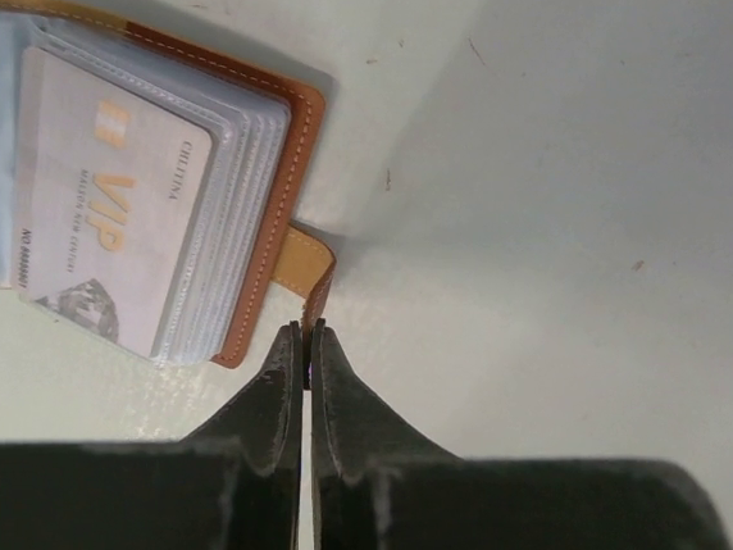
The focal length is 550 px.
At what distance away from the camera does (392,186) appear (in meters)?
0.163

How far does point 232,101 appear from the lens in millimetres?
137

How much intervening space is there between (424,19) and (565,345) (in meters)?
0.107

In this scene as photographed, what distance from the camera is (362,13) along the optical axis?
14.2 centimetres

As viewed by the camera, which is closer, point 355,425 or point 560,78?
point 355,425

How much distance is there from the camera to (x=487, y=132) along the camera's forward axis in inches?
6.04

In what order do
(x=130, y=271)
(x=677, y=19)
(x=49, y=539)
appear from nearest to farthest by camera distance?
(x=49, y=539) < (x=677, y=19) < (x=130, y=271)

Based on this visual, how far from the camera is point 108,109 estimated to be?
0.135 meters

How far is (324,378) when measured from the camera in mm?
102

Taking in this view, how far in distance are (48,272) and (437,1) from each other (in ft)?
0.457

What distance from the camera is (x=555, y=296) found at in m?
0.174

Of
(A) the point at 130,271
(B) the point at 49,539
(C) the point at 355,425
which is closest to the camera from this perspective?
(B) the point at 49,539

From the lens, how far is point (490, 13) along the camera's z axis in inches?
5.51

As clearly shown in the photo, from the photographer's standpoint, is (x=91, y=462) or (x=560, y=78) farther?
(x=560, y=78)

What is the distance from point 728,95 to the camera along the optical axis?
14.4 centimetres

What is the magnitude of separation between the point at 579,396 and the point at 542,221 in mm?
65

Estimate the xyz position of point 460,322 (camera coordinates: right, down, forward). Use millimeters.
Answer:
(30, 15, 181)

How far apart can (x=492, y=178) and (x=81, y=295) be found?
131 mm

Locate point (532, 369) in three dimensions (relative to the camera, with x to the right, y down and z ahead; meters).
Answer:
(0.054, 0.031, 0.187)

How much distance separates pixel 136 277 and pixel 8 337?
0.090 metres

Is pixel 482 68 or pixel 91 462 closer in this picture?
pixel 91 462

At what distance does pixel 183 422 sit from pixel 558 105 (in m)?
0.175

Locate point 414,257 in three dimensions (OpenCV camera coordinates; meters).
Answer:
(0.014, -0.006, 0.172)
